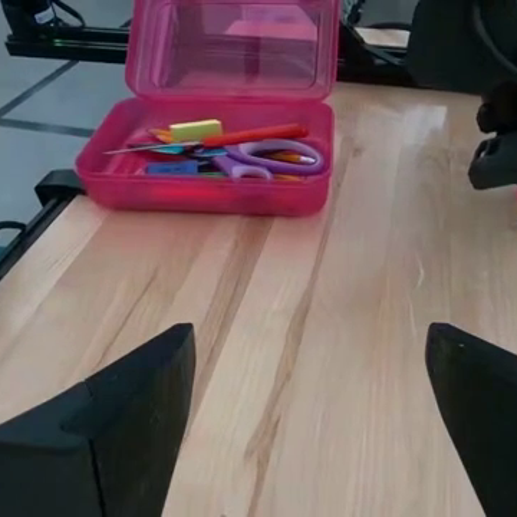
Suppose a half-photo thumbnail must exclude the blue eraser at pixel column 165, row 167. Which half, left or right, should it show?
[A] left
[B] right
Answer:
B
If I nudge the blue eraser at pixel column 165, row 167 horizontally to decrease its separation from the gripper, does it move right or left?
[A] left
[B] right
Answer:
B
